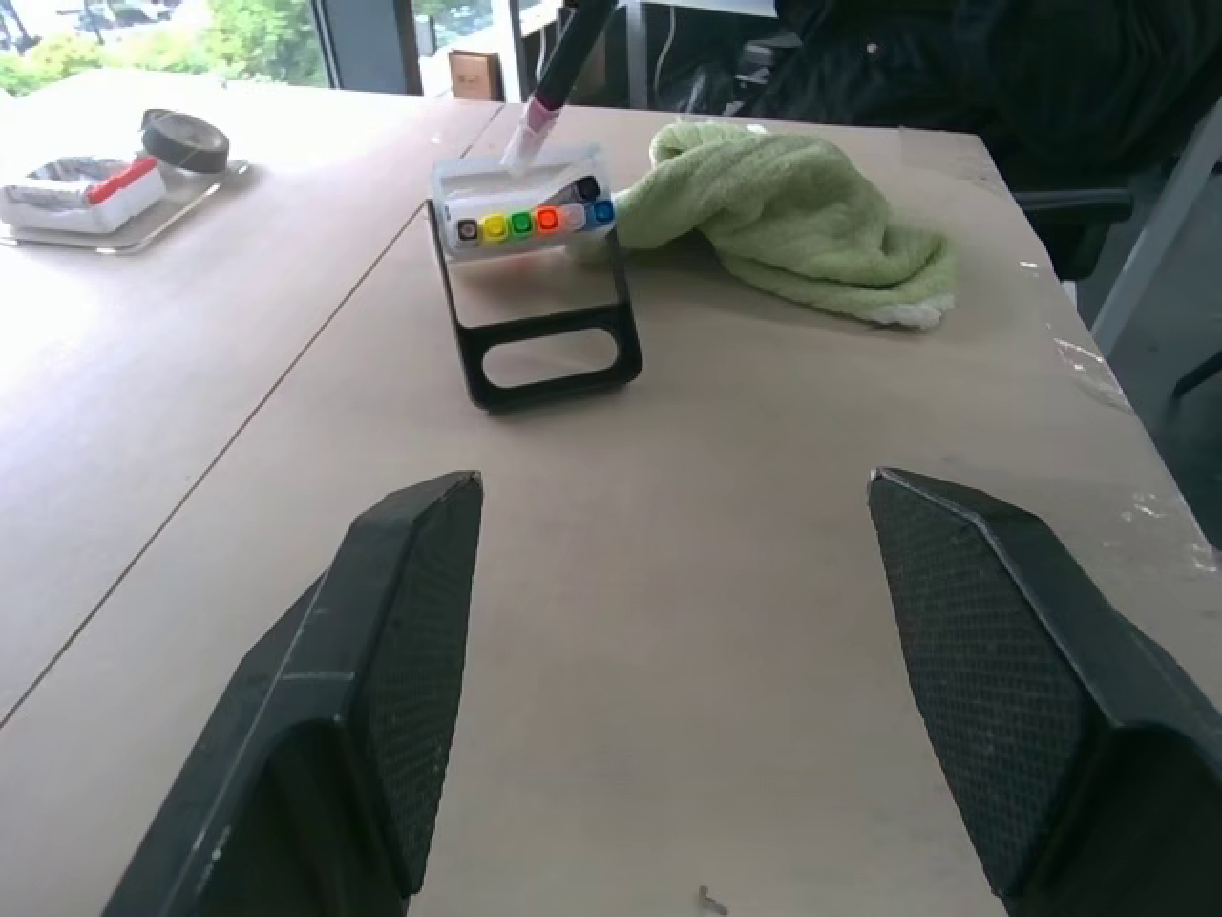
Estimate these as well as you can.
Find the true width of the green towel.
[A] 11 inches
[B] 3 inches
[C] 6 inches
[B]
What's the span of the green towel along its longest direction?
[A] 2 inches
[B] 4 inches
[C] 6 inches
[C]
Estimate depth: the pen holder.
[A] 4 inches
[B] 6 inches
[C] 11 inches
[D] 8 inches
[C]
how far away is the green towel from the camera in this shot
[A] 7 inches
[B] 15 inches
[C] 4 inches
[D] 30 inches
[B]
